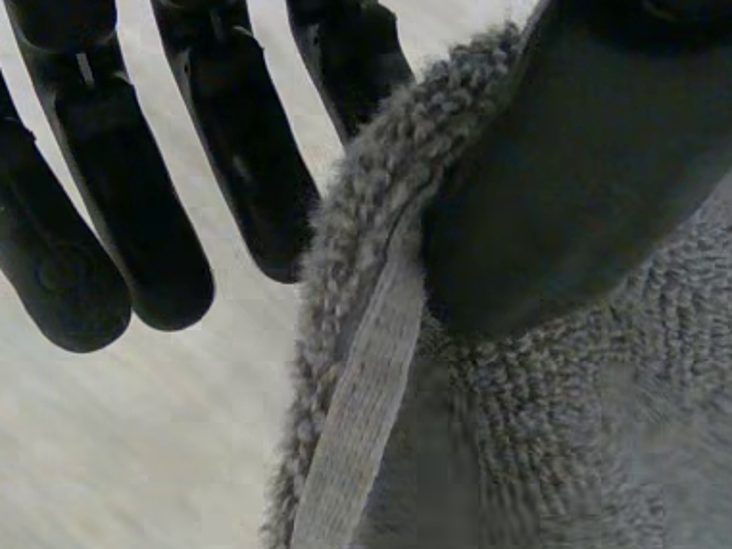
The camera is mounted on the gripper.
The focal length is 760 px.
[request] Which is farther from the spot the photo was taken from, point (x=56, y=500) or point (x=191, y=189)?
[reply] Point (x=191, y=189)
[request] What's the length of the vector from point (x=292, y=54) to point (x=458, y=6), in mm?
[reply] About 189 millimetres
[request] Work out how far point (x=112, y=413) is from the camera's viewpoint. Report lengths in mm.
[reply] About 535 millimetres
